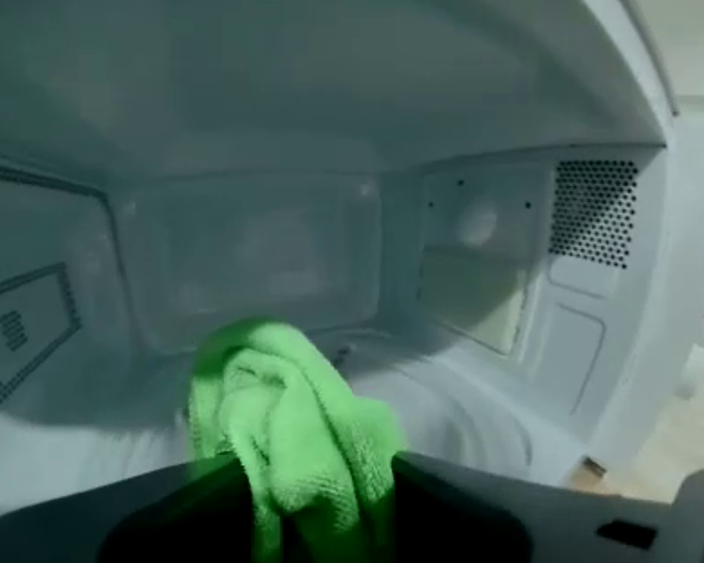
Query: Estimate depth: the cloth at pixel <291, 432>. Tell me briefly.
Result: From the lens, the cloth at pixel <291, 432> is about 2.7 inches away.
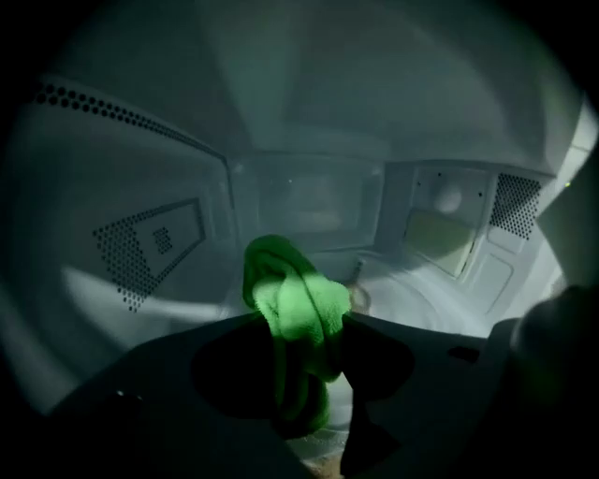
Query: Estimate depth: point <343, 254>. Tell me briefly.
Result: From the lens, point <343, 254> is about 10.2 inches away.
